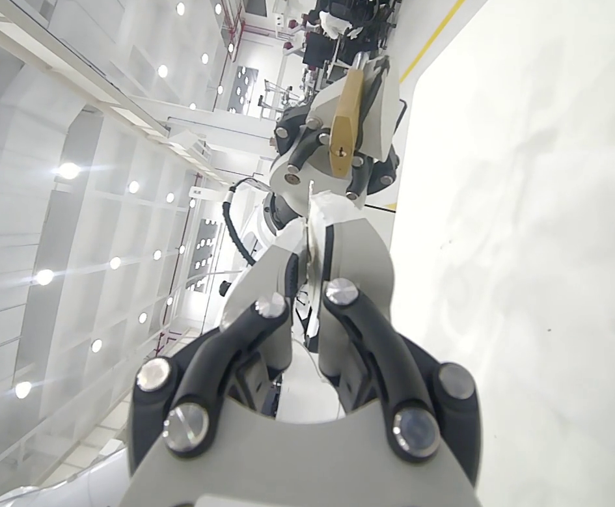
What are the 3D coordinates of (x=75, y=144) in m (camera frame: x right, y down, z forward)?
(-2.601, -1.222, 3.198)

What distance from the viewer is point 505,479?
0.924 feet

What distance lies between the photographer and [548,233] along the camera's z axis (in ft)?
0.88

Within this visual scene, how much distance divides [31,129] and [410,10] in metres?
4.01

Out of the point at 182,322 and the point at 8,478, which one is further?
the point at 182,322

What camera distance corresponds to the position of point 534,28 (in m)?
0.30

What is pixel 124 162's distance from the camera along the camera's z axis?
4066mm

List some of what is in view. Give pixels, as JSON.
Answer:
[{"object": "keyhole", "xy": [340, 151]}, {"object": "key", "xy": [311, 206]}]

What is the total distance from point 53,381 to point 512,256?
4897 mm

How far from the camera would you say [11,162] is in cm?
249.3

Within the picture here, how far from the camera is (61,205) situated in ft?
10.61

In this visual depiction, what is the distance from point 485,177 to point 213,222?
6106mm

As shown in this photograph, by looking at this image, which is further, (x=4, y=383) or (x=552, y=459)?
(x=4, y=383)

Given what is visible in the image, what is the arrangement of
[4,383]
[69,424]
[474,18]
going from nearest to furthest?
[474,18] → [4,383] → [69,424]

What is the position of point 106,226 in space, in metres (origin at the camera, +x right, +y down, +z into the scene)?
(-2.658, -0.361, 3.968)

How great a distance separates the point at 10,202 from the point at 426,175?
3.61 m

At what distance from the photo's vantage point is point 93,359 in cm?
431.2

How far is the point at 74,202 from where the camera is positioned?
3.36m
